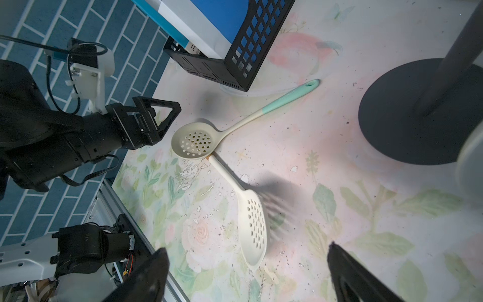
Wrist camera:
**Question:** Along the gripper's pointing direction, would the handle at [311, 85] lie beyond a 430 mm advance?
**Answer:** no

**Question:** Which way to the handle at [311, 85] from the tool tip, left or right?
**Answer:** right

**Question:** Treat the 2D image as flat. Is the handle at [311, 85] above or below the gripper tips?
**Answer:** above

